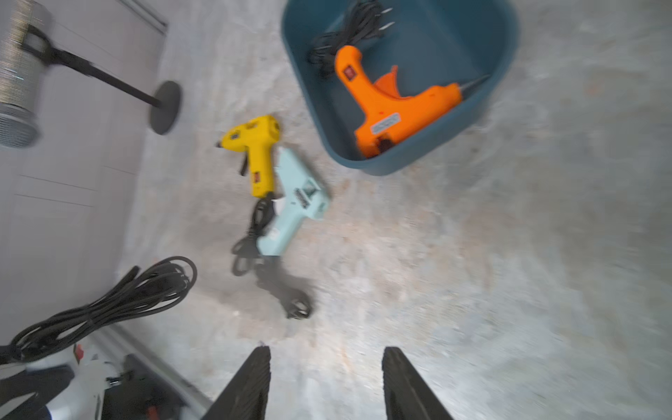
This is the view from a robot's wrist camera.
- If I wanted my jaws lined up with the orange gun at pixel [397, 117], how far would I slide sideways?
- right by 7.1 centimeters
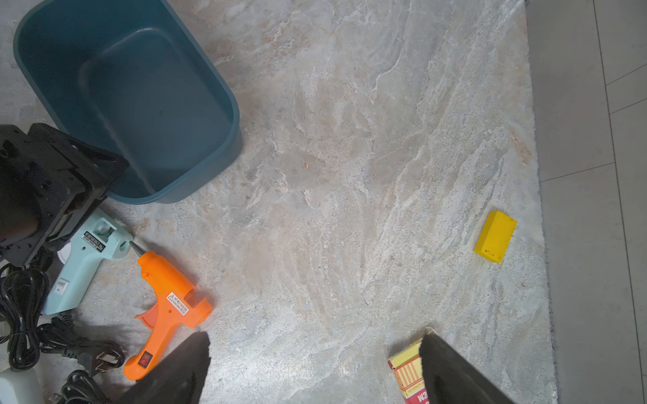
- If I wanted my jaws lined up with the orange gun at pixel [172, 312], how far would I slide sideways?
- left by 17.0 centimeters
